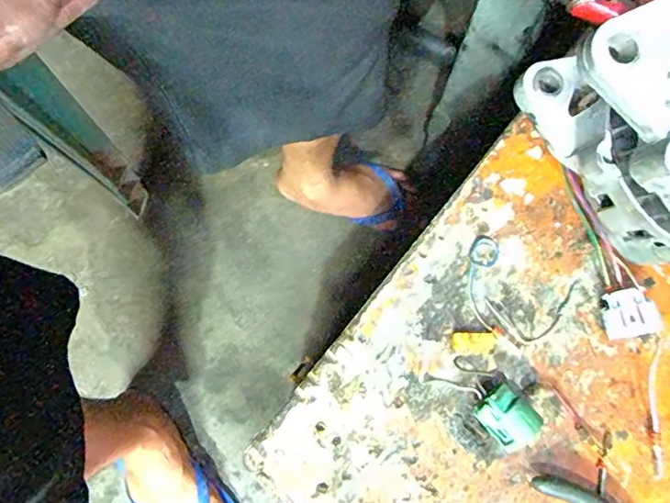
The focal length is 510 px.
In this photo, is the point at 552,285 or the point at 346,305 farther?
the point at 346,305

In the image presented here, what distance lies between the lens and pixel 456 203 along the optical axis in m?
0.33

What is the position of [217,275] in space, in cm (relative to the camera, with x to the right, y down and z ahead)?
(-18.5, 3.8, 81.0)

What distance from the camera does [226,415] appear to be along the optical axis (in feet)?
2.46

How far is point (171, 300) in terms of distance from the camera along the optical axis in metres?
0.80

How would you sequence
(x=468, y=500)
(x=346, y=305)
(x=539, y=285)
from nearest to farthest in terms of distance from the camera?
(x=468, y=500), (x=539, y=285), (x=346, y=305)

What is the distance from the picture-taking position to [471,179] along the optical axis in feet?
1.08

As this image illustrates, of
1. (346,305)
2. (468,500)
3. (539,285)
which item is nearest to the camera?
(468,500)

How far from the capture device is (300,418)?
11.18 inches

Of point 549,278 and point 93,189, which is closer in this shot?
point 549,278

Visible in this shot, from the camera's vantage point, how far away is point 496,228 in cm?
32.0

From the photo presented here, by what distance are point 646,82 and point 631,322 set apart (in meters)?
0.14

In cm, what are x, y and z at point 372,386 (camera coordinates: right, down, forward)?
(2.1, 7.7, 29.0)

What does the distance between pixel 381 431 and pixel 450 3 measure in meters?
0.91

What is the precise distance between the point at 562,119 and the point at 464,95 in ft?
1.23

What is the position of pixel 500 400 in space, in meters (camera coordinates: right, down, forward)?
(0.088, 0.079, 0.272)

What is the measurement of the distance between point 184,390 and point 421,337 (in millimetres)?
556

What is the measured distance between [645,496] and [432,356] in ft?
0.45

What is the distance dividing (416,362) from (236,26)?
0.30 meters

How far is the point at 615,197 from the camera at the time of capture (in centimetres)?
26.7

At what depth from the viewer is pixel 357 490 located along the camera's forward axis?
0.28 m

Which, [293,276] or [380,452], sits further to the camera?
[293,276]

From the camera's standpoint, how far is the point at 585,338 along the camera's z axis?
30.5 centimetres
